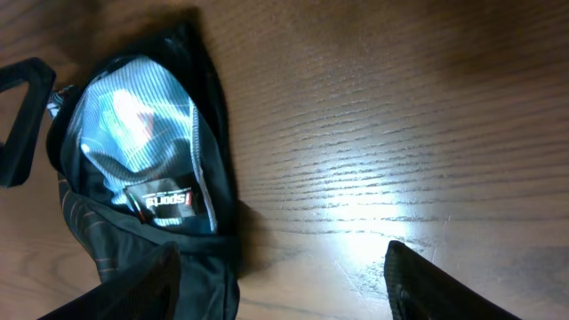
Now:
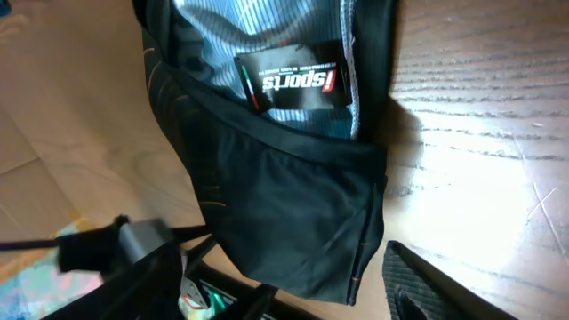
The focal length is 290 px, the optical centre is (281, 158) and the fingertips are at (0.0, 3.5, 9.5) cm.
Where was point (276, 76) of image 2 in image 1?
[155, 197]
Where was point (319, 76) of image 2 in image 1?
[180, 196]
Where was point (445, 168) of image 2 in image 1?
[288, 244]
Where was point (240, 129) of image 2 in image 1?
[135, 233]
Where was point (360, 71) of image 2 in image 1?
[211, 189]
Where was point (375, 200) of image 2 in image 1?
[229, 275]
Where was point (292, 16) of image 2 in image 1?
[162, 158]
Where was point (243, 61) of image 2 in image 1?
[129, 190]
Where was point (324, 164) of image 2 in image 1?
[195, 253]
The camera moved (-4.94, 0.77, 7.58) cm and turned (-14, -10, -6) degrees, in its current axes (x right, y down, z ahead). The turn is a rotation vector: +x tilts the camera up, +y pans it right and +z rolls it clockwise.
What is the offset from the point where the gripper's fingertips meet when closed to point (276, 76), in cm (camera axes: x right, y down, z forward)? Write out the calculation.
Match in image 1: (155, 197)
Lens distortion: small
With the camera's turn undone = (155, 197) rotated by (14, 10, 6) degrees = (212, 115)
Parallax in x = 212 - 276 = -64 px
Pixels from centre = 212 - 281 = -69 px
Depth = (focal length × move right - pixels from centre × move ahead) / parallax = (290 × (-4.94) - (-69) × 7.58) / (-64) = (-1432.6 - (-523.02)) / (-64) = -909.58 / (-64) = 14.2 cm
Right of the camera = (x - centre x) × depth / focal length = (276 - 281) × 14.2 / 290 = -0.2 cm
Down from the camera = (y - centre y) × depth / focal length = (76 - 158) × 14.2 / 290 = -4.0 cm
Offset = (right, down, depth) - fingertips = (-0.2, -4.0, 14.2) - (0.0, 3.5, 9.5) = (-0.2, -7.5, 4.7) cm
Is that point where the fingertips would close? no
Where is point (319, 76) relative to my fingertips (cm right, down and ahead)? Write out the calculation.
Match in image 1: (180, 196)
Lens distortion: small
With the camera's turn undone = (180, 196) rotated by (14, 10, 6) degrees = (234, 117)
Parallax in x = 234 - 319 = -85 px
Pixels from centre = 234 - 281 = -47 px
Depth = (focal length × move right - pixels from centre × move ahead) / parallax = (290 × (-4.94) - (-47) × 7.58) / (-85) = (-1432.6 - (-356.26)) / (-85) = -1076.34 / (-85) = 12.7 cm
Right of the camera = (x - centre x) × depth / focal length = (319 - 281) × 12.7 / 290 = 1.7 cm
Down from the camera = (y - centre y) × depth / focal length = (76 - 158) × 12.7 / 290 = -3.6 cm
Offset = (right, down, depth) - fingertips = (1.7, -3.6, 12.7) - (0.0, 3.5, 9.5) = (1.7, -7.1, 3.2) cm
Is that point where the fingertips would close? no
